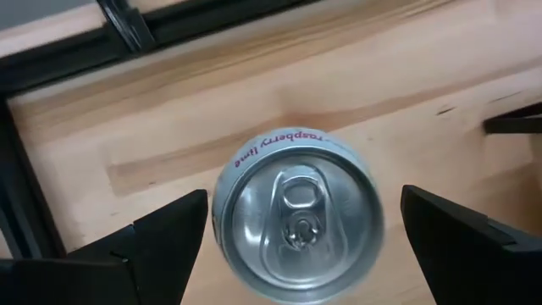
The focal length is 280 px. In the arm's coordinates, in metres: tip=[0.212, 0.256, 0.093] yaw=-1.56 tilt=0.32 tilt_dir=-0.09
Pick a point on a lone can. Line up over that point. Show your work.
Lone can: pixel (296, 219)
Spot straight below the gripper: (298, 202)
Offset right in the image ≈ -0.002 m
Offset up in the image ≈ -0.005 m
Image right, in the arm's axes = (cos(yaw), sin(yaw)) = (cos(-1.56), sin(-1.56)) = (0.011, -1.000)
Image up, in the arm's axes = (-sin(yaw), cos(yaw)) = (1.000, 0.011)
Move = offset right × image right + offset up × image up = -0.002 × (0.011, -1.000) + (-0.005) × (1.000, 0.011) = (-0.005, 0.002) m
Goal = tip + move = (0.212, 0.256) + (-0.005, 0.002) = (0.207, 0.258) m
Distance to move = √((-0.005)² + 0.002²) = 0.005 m
Already lined up (within 0.02 m)? 0.005 < 0.02, so yes
